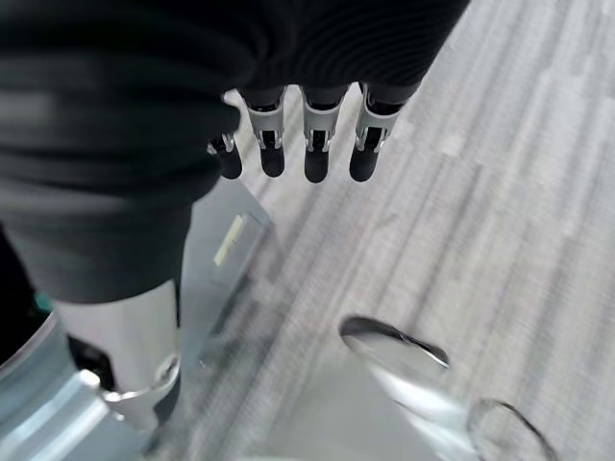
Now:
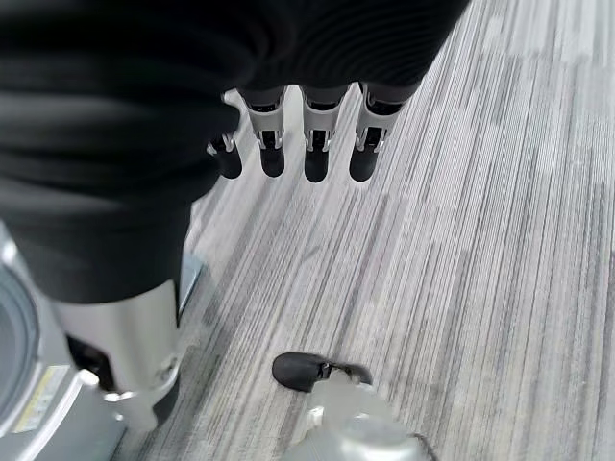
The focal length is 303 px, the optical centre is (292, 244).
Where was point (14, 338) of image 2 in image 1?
hidden
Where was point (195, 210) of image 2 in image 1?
hidden
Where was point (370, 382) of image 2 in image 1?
[447, 362]
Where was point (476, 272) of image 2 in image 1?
[579, 263]
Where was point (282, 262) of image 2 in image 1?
[353, 227]
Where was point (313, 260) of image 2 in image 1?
[389, 228]
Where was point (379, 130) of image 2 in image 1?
on the gripper
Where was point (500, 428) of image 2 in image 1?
[585, 428]
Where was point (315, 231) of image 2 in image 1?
[393, 198]
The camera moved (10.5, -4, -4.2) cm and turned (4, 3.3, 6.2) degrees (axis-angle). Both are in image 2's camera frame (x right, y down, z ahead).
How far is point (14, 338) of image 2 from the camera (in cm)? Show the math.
In image 1: hidden, so can't triangulate
Depth ≈ 32.4 cm
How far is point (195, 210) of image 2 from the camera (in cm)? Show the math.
In image 1: hidden, so can't triangulate
Depth ≈ 68.4 cm
